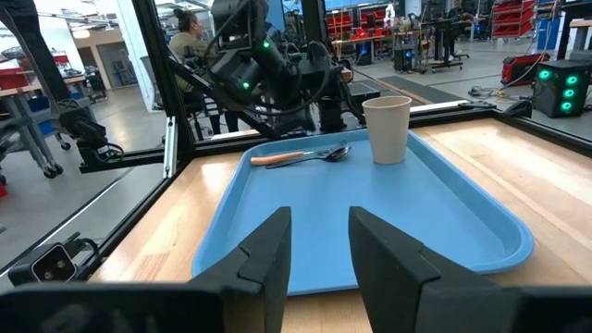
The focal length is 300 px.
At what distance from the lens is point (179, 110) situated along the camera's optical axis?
26.53 inches

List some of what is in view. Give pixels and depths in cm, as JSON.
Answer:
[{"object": "fork", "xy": [277, 158], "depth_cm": 59.4}]

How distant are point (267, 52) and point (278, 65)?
0.103 feet

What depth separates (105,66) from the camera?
481.3 cm

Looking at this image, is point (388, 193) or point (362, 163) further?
point (362, 163)

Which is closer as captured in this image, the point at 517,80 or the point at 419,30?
the point at 517,80

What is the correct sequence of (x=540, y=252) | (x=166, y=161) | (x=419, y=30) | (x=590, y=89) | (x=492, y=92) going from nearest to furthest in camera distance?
1. (x=540, y=252)
2. (x=166, y=161)
3. (x=590, y=89)
4. (x=492, y=92)
5. (x=419, y=30)

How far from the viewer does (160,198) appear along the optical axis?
0.55 metres

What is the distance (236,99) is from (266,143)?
0.19m

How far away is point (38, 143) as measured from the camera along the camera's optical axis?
10.649 feet

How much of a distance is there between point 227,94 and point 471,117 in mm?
533

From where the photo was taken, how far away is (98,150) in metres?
0.73

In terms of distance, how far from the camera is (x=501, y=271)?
25.9cm

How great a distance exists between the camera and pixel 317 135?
25.11 inches

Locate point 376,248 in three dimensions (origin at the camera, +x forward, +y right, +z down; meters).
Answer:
(0.078, 0.021, 0.022)

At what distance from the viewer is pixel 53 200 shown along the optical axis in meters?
2.75

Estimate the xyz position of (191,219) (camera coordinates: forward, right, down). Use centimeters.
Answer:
(45.8, -15.8, 8.5)

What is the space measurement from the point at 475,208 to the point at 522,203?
0.205 ft
